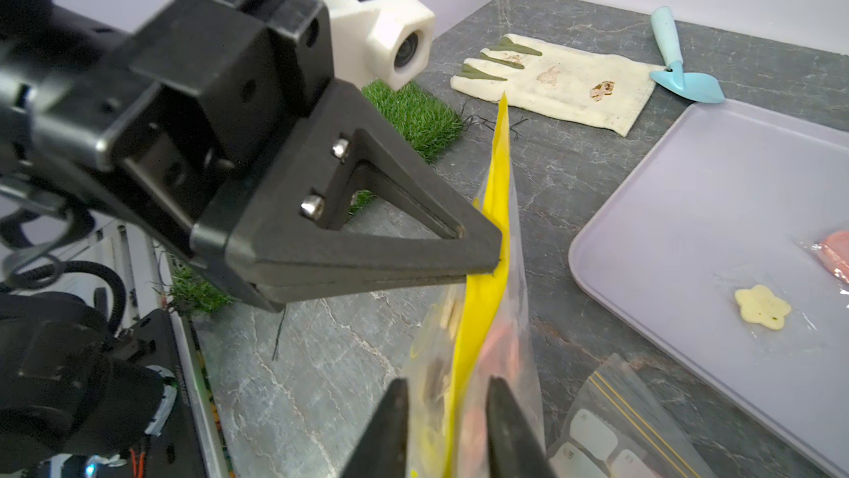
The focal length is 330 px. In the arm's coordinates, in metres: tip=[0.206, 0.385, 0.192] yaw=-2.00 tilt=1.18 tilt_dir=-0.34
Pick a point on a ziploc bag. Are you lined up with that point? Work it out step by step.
Ziploc bag: at (628, 465)
Spot straight below the gripper: (500, 468)
Gap right in the picture ≈ 0.076 m
Gap up in the picture ≈ -0.002 m
Picture right, in the arm's axes = (cos(yaw), sin(yaw)) = (cos(-2.00), sin(-2.00)) = (-0.416, -0.909)
Picture up, in the arm's axes = (-sin(yaw), cos(yaw)) = (0.909, -0.416)
Move = gap right · picture right + gap up · picture up = 0.076 · (-0.416, -0.909) + (-0.002) · (0.909, -0.416) = (-0.033, -0.068) m
New position = tip + move = (0.206, 0.385) + (-0.033, -0.068) = (0.173, 0.317) m
Length of the move = √((-0.033)² + (-0.068)²) = 0.076 m
Lined up (within 0.02 m)? 0.076 ≥ 0.02, so no
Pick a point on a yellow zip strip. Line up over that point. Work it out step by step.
Yellow zip strip: at (652, 443)
Spot straight below the gripper: (500, 468)
Gap right in the picture ≈ 0.100 m
Gap up in the picture ≈ 0.012 m
Picture right, in the arm's axes = (cos(yaw), sin(yaw)) = (cos(-2.00), sin(-2.00)) = (-0.416, -0.909)
Picture up, in the arm's axes = (-sin(yaw), cos(yaw)) = (0.909, -0.416)
Move = gap right · picture right + gap up · picture up = 0.100 · (-0.416, -0.909) + 0.012 · (0.909, -0.416) = (-0.031, -0.096) m
New position = tip + move = (0.206, 0.385) + (-0.031, -0.096) = (0.175, 0.289) m
Length of the move = √((-0.031)² + (-0.096)²) = 0.101 m
Lined up to begin with (within 0.02 m)? 0.101 ≥ 0.02, so no
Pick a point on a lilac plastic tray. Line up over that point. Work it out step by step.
Lilac plastic tray: at (751, 177)
Spot straight below the gripper: (500, 468)
Gap right in the picture ≈ 0.253 m
Gap up in the picture ≈ 0.202 m
Picture right, in the arm's axes = (cos(yaw), sin(yaw)) = (cos(-2.00), sin(-2.00)) = (-0.416, -0.909)
Picture up, in the arm's axes = (-sin(yaw), cos(yaw)) = (0.909, -0.416)
Move = gap right · picture right + gap up · picture up = 0.253 · (-0.416, -0.909) + 0.202 · (0.909, -0.416) = (0.078, -0.314) m
New position = tip + move = (0.206, 0.385) + (0.078, -0.314) = (0.284, 0.071) m
Length of the move = √(0.078² + (-0.314)²) = 0.324 m
Lined up to begin with (within 0.02 m)? 0.324 ≥ 0.02, so no
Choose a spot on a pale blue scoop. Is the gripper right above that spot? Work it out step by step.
Pale blue scoop: at (695, 86)
Spot straight below the gripper: (500, 468)
Gap right in the picture ≈ 0.258 m
Gap up in the picture ≈ 0.329 m
Picture right, in the arm's axes = (cos(yaw), sin(yaw)) = (cos(-2.00), sin(-2.00)) = (-0.416, -0.909)
Picture up, in the arm's axes = (-sin(yaw), cos(yaw)) = (0.909, -0.416)
Move = gap right · picture right + gap up · picture up = 0.258 · (-0.416, -0.909) + 0.329 · (0.909, -0.416) = (0.192, -0.371) m
New position = tip + move = (0.206, 0.385) + (0.192, -0.371) = (0.398, 0.014) m
Length of the move = √(0.192² + (-0.371)²) = 0.418 m
Lined up (within 0.02 m)? 0.418 ≥ 0.02, so no
